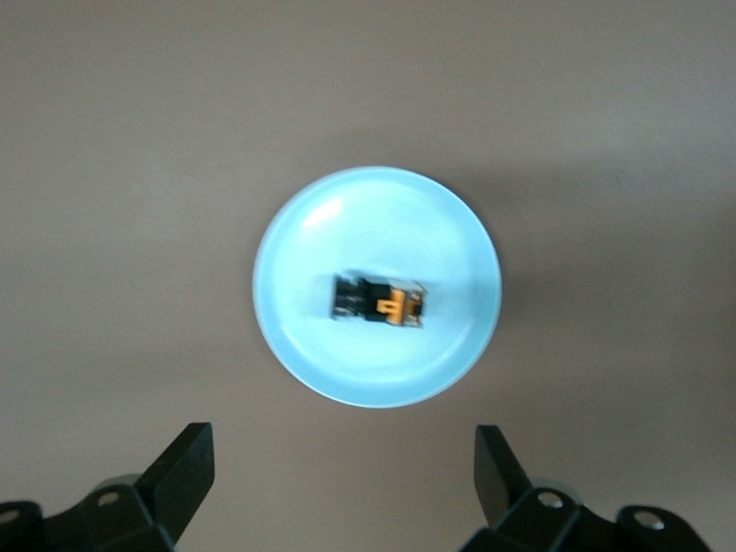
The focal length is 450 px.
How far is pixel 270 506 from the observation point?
1.295ft

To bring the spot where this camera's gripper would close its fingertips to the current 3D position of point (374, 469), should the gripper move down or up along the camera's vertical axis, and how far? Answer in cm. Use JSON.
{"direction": "down", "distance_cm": 10.2}

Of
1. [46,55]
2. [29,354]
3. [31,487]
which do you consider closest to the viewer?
[46,55]

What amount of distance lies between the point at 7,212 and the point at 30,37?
132mm

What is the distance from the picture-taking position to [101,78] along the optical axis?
32.9 cm

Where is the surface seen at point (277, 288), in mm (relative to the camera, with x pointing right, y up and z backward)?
(-73, -6, -348)

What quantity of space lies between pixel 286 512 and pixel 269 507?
0.052ft

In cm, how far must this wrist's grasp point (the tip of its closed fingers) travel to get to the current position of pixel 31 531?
9.4

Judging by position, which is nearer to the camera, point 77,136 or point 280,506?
point 77,136

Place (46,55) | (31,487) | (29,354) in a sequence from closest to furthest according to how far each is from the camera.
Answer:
(46,55) < (29,354) < (31,487)

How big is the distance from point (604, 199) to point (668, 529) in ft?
0.96

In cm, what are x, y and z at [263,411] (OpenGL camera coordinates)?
(-9.1, -11.1, -37.8)

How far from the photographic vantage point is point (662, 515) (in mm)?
96

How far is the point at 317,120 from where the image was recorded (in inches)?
13.07

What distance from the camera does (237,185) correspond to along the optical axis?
342 mm

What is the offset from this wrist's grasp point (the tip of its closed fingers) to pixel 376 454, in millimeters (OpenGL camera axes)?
(15, -88, -219)

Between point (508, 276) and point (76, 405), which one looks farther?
point (76, 405)

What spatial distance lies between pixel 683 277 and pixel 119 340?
46.0cm

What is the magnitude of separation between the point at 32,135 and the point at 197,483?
0.34 meters

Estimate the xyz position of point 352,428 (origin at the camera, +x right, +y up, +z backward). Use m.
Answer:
(-0.016, -0.125, -0.379)

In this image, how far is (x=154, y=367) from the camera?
1.222 ft

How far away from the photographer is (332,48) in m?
0.32

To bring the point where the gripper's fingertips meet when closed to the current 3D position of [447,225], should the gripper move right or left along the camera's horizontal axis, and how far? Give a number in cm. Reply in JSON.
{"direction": "right", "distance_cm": 6.8}

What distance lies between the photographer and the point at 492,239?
1.137 feet

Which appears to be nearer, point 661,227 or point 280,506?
point 661,227

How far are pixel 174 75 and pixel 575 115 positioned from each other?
0.980 ft

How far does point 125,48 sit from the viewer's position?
0.33 metres
